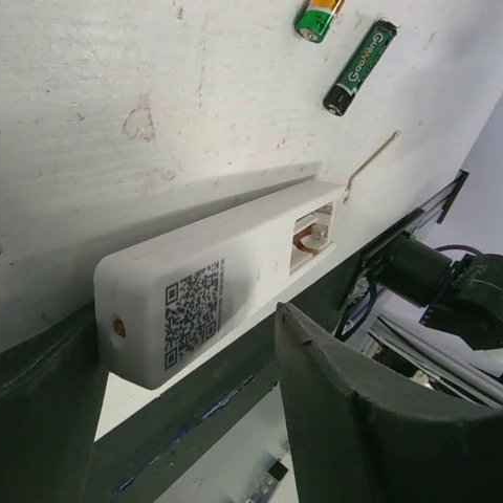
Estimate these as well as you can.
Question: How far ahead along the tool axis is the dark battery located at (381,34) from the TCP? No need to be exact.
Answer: 0.11 m.

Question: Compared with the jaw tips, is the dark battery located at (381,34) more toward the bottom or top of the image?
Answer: Top.

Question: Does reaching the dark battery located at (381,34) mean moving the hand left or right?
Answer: Right.

